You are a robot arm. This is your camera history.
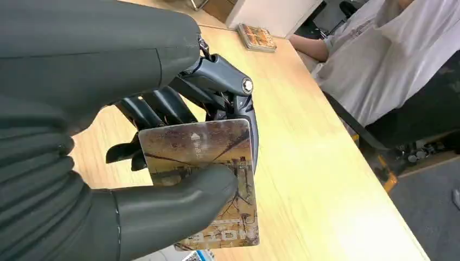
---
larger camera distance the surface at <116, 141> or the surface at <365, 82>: the surface at <365, 82>
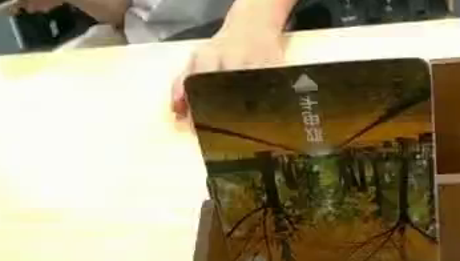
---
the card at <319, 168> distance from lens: 12.6 centimeters
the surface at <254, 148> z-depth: 12.7 centimeters
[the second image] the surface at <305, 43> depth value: 52.6 centimeters
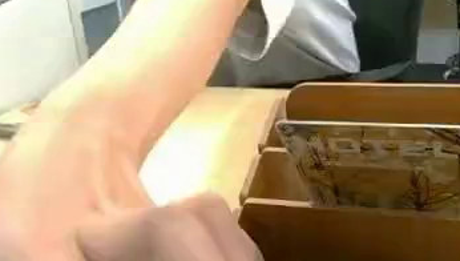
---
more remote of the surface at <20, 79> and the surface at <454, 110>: the surface at <20, 79>
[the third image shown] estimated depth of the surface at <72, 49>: 73.6 centimeters
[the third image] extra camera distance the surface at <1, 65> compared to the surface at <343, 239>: 47.0 centimeters
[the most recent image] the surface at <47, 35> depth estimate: 70.0 centimeters
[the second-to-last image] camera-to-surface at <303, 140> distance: 12.3 centimeters
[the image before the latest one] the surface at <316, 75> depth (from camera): 11.4 centimeters
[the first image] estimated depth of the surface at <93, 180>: 19.6 centimeters
